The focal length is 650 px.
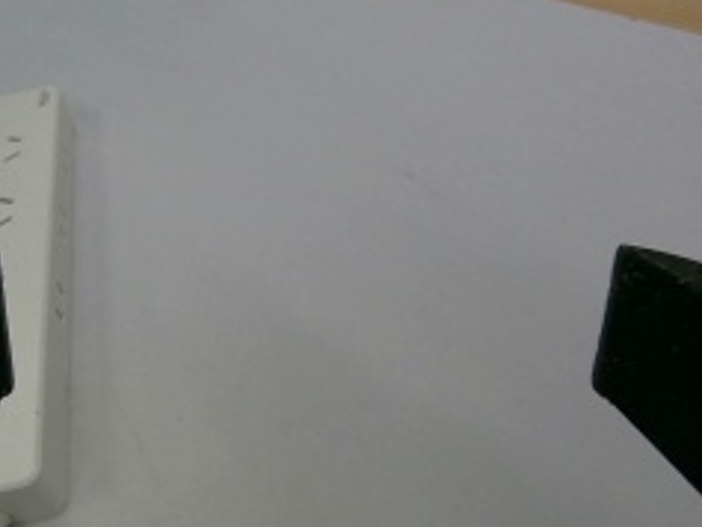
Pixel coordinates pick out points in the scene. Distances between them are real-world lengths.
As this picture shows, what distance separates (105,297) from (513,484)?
16.0cm

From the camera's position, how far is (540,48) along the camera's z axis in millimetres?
356

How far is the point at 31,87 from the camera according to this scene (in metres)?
0.350

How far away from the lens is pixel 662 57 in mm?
347

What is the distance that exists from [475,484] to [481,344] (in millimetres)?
49

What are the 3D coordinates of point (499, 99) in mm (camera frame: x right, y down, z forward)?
(71, -81, 328)

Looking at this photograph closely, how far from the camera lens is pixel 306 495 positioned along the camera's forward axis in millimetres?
197

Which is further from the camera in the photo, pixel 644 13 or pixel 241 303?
pixel 644 13

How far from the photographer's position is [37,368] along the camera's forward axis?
0.652 feet

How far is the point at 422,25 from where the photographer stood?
37.7cm

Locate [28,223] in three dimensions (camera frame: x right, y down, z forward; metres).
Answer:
(-0.130, -0.016, 0.242)

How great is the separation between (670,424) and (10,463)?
0.552 feet

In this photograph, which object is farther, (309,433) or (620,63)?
(620,63)

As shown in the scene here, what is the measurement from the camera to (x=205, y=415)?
214mm

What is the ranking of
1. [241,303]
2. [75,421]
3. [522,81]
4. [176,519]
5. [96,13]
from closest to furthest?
1. [176,519]
2. [75,421]
3. [241,303]
4. [522,81]
5. [96,13]

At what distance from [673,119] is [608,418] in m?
0.164

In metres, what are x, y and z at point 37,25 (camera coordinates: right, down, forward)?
(-0.212, -0.162, 0.400)

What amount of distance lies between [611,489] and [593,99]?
0.195 meters

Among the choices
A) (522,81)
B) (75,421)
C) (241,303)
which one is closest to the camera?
(75,421)

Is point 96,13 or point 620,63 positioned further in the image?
point 96,13

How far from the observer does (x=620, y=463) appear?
0.206 meters

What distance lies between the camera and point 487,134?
0.310 metres

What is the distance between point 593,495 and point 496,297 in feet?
0.240
